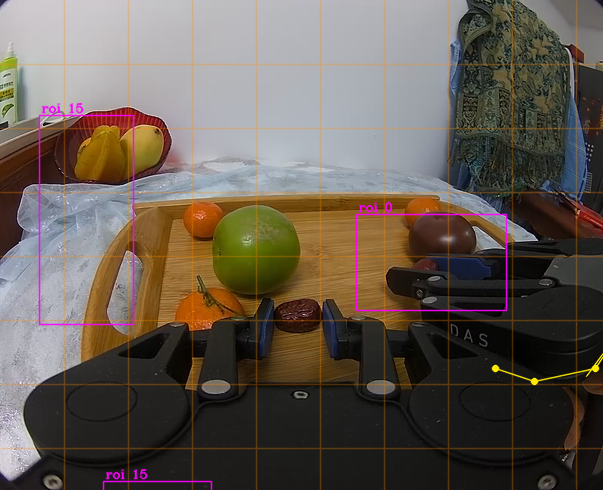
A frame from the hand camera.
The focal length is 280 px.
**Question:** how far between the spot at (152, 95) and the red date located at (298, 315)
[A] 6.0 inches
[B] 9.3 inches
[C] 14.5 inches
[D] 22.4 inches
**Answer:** [D] 22.4 inches

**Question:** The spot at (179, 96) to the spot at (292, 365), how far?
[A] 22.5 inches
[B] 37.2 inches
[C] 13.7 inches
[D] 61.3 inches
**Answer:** [A] 22.5 inches

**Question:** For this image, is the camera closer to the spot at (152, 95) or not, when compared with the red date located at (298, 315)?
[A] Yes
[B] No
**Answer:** [B] No

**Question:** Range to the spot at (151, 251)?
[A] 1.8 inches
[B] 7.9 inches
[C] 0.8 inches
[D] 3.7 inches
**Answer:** [B] 7.9 inches

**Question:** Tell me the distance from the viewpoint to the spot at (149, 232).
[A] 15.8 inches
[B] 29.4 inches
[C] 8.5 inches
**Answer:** [C] 8.5 inches

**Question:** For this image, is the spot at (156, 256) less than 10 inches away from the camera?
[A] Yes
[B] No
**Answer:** [A] Yes

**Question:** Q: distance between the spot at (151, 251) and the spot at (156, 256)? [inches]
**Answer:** 0.2 inches.

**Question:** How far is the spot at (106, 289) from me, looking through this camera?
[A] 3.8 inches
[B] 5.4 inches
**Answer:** [B] 5.4 inches

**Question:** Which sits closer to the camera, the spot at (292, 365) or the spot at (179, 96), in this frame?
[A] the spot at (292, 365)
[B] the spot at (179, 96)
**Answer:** [A] the spot at (292, 365)

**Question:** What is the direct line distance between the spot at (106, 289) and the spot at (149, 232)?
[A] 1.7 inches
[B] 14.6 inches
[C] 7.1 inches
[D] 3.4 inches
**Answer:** [D] 3.4 inches

